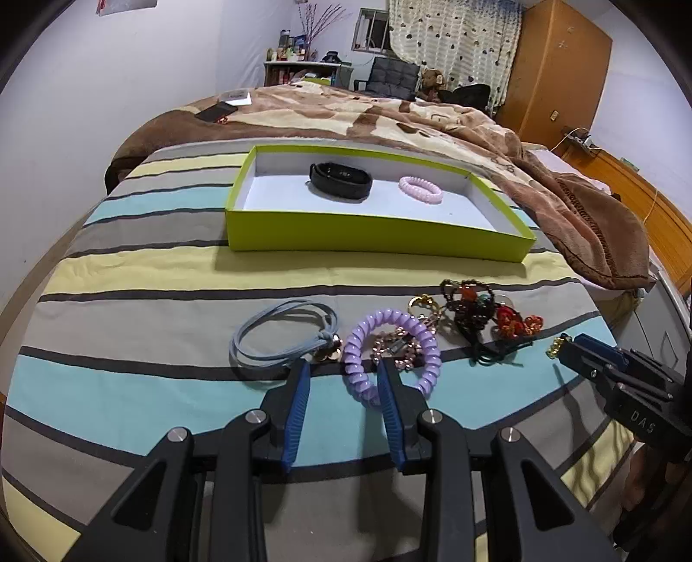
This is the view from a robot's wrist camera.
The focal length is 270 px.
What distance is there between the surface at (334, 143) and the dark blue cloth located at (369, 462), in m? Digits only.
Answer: Dark blue cloth not visible.
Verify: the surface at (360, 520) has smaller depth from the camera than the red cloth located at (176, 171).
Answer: Red cloth not found.
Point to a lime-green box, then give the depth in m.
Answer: (376, 236), 0.186 metres
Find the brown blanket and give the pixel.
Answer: (476, 130)
